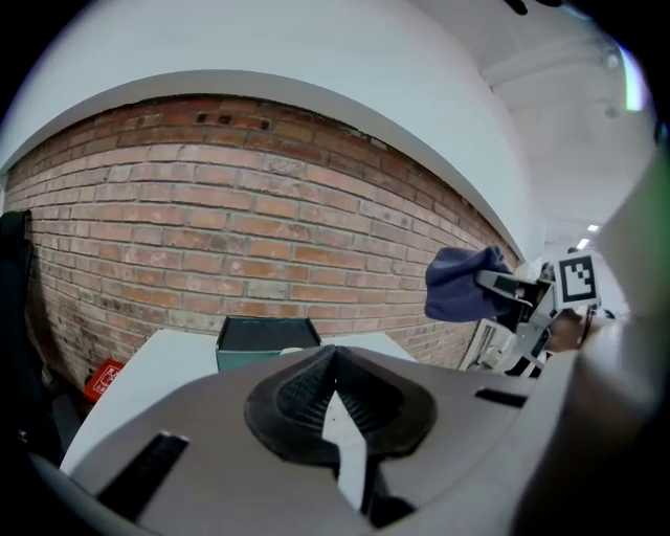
depth at the point at 214,160 = 0.313 m
range to the point at 373,131 = 0.384 m
far object the point at 237,284 vs the point at 454,241 = The point at 454,241
farther one between the point at 254,284 and the point at 402,192 = The point at 402,192
depth to the point at 410,193 = 0.549 m
